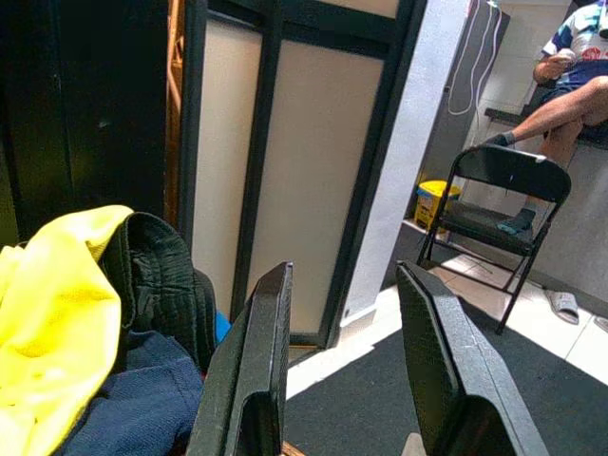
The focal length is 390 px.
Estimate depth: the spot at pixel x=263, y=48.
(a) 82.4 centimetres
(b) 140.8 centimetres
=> a
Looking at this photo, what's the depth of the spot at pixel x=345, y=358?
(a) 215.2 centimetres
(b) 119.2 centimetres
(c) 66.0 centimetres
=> b
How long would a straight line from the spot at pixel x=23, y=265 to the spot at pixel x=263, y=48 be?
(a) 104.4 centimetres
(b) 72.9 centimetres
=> b
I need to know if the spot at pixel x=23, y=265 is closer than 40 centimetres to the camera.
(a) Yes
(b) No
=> a
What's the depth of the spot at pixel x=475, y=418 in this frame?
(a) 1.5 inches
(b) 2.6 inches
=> b
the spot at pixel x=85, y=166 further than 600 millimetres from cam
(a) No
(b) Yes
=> a
